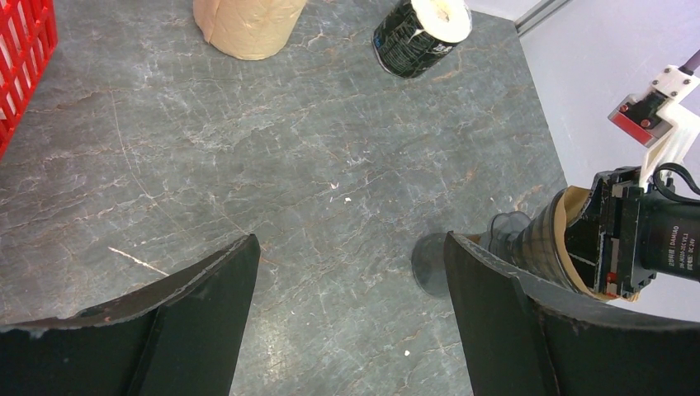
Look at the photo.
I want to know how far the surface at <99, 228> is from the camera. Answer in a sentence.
Its depth is about 12.6 inches.
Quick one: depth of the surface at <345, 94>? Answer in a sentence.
It's 19.5 inches away.
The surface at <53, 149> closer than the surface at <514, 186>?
Yes.
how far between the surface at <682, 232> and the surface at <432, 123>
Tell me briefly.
Roughly 14.3 inches.
